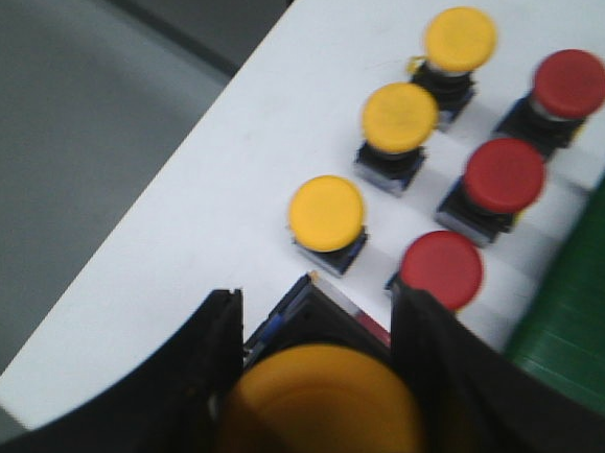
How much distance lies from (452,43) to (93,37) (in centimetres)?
121.2

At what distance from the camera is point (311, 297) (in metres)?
0.12

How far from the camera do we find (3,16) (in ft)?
4.26

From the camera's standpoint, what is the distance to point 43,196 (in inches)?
46.05

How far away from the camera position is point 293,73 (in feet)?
1.16

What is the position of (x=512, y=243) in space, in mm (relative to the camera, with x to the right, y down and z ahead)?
(127, 10, 309)

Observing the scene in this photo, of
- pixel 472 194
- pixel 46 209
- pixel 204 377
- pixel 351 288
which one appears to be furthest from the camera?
pixel 46 209

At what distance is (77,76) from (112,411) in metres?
1.33

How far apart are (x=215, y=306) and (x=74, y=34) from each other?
1.36 m

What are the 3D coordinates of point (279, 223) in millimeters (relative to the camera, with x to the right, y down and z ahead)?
(-15, -2, 327)

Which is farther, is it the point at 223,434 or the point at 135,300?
the point at 135,300

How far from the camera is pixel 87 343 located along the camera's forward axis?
0.32 meters

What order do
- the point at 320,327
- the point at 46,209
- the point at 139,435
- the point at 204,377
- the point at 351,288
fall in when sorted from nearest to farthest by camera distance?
the point at 139,435, the point at 204,377, the point at 320,327, the point at 351,288, the point at 46,209

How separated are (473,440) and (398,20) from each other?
1.090 feet

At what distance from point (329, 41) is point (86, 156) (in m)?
0.97

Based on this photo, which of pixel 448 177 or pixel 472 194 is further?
pixel 448 177

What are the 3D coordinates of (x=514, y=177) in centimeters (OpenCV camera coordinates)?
(10.1, -2.3, 24.2)

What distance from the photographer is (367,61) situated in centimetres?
34.9

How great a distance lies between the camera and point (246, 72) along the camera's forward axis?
0.36 metres

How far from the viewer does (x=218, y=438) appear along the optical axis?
9.7 cm

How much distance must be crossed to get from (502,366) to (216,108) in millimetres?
300

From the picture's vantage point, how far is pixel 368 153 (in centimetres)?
29.5

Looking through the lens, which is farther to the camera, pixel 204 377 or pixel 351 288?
pixel 351 288
